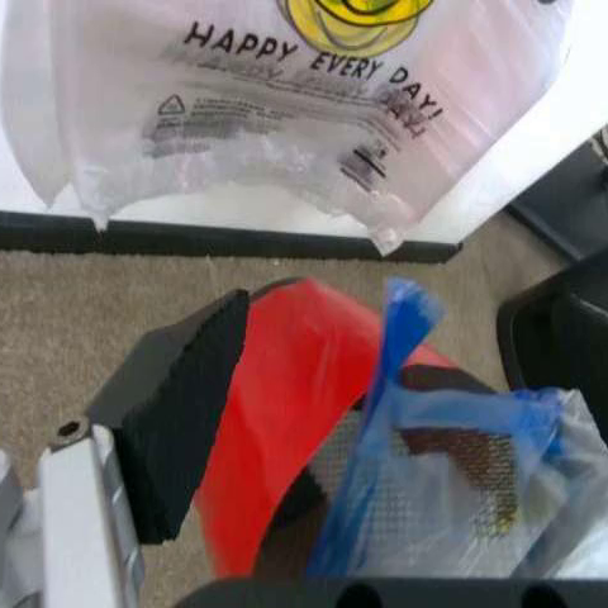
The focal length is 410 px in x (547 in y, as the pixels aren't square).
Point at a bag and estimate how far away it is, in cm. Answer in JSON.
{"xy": [360, 107], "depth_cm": 35.7}
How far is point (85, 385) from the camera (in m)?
0.438
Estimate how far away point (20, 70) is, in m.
0.212
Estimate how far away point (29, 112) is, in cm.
22.9
